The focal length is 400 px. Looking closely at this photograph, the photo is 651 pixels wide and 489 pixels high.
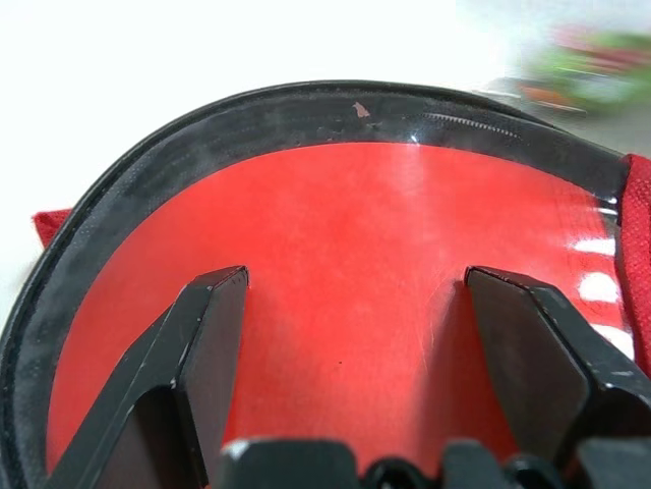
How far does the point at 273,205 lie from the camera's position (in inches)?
5.00

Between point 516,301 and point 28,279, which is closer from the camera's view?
point 516,301

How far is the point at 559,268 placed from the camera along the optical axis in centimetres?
11.2

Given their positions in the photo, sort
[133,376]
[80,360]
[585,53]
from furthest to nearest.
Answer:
[585,53], [80,360], [133,376]

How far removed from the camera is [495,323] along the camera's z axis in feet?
0.299

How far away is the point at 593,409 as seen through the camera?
61 mm

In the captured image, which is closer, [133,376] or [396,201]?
[133,376]

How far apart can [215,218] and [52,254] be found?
4.6 centimetres

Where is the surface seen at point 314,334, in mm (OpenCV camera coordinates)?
(-3, 23, 103)

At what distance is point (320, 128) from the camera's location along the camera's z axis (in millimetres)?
143

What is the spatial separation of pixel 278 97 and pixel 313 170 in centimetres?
3.4

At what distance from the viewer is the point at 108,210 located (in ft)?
0.399

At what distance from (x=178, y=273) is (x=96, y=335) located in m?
0.026

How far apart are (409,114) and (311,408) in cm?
10.4

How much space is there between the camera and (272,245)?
0.388ft

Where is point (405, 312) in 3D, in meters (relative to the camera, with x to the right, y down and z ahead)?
(0.021, 0.017, 0.106)

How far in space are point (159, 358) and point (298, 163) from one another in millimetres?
88

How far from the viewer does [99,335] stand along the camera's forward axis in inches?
4.10

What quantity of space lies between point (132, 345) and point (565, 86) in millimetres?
219

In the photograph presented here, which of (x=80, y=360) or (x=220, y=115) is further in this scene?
(x=220, y=115)

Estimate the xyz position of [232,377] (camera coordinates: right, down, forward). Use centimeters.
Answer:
(-2.1, 2.9, 8.9)

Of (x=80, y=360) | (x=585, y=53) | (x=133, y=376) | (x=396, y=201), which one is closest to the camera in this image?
(x=133, y=376)

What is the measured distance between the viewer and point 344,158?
0.450 ft
